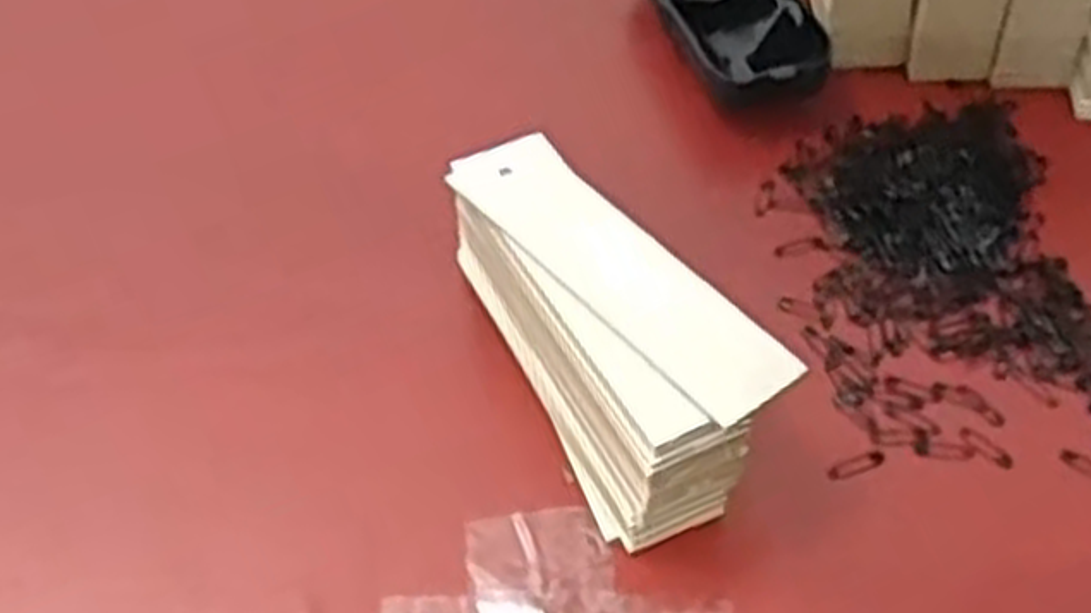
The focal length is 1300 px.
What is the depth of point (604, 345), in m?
0.369
